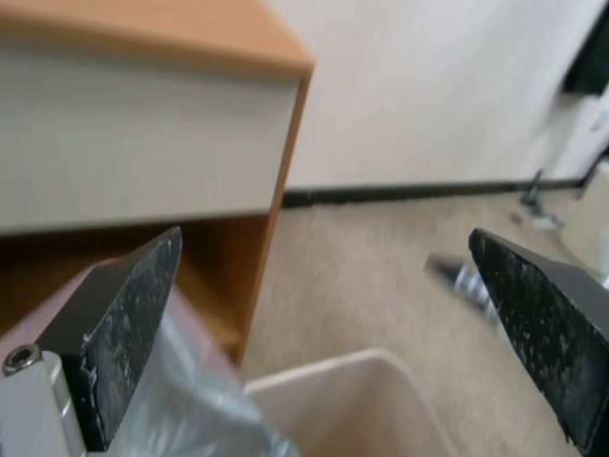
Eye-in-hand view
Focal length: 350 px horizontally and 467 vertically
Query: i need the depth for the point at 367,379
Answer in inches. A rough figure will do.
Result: 17 inches
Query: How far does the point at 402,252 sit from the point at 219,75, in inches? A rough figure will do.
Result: 34 inches
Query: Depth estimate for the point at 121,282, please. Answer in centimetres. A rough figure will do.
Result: 9 centimetres
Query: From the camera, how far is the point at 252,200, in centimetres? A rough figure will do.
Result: 46 centimetres
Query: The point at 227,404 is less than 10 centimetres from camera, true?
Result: no
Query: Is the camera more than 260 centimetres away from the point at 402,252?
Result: no
